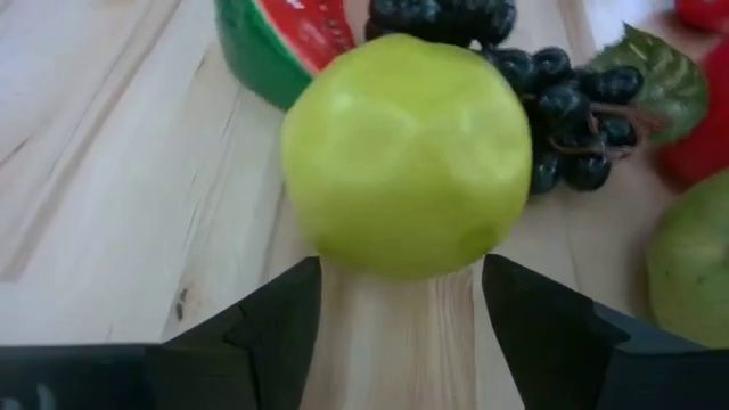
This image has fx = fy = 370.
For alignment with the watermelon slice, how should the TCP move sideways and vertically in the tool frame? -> Left by 1.7 inches, up by 2.7 inches.
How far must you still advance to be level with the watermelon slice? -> 2.4 inches.
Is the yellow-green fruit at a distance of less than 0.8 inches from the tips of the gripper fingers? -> Nope.
